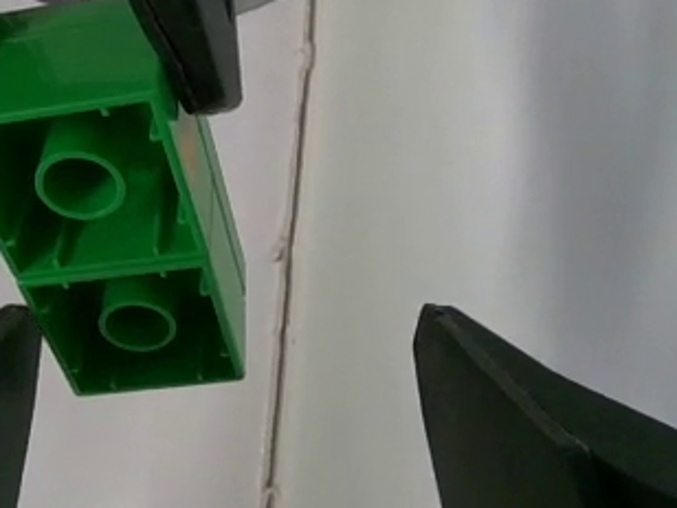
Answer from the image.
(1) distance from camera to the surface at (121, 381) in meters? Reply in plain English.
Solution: Roughly 0.153 m.
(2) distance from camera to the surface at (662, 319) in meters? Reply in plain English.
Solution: Roughly 0.271 m.
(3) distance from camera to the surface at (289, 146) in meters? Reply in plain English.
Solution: Roughly 0.393 m.
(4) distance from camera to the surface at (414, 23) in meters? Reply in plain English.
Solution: Roughly 0.357 m.
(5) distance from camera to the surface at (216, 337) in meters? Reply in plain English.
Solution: Roughly 0.151 m.
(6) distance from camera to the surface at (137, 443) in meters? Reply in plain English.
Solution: Roughly 0.434 m.
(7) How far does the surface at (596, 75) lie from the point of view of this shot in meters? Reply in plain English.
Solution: About 0.298 m.
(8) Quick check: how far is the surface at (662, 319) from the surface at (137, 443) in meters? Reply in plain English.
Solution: Close to 0.267 m.
